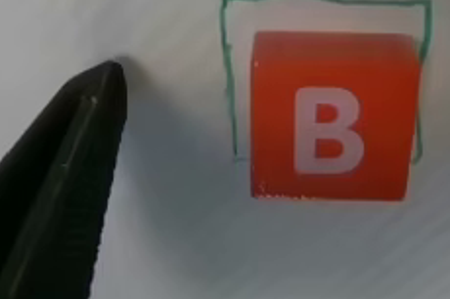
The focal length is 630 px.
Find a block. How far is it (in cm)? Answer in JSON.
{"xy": [335, 81], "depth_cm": 11.1}
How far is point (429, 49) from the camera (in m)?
0.124
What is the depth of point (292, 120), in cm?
11.4
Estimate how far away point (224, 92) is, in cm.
12.8
